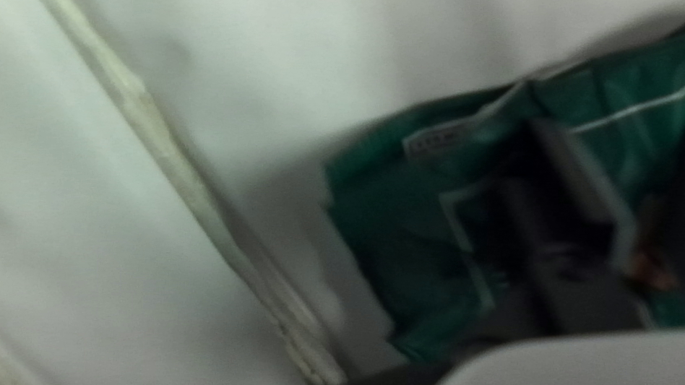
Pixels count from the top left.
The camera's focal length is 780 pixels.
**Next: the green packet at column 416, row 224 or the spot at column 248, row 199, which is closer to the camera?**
green packet at column 416, row 224

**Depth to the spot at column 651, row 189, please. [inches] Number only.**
5.9

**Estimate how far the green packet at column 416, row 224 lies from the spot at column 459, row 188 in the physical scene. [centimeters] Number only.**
1.2

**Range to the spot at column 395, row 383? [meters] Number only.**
0.107

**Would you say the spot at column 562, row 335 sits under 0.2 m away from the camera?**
Yes

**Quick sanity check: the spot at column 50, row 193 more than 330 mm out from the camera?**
No

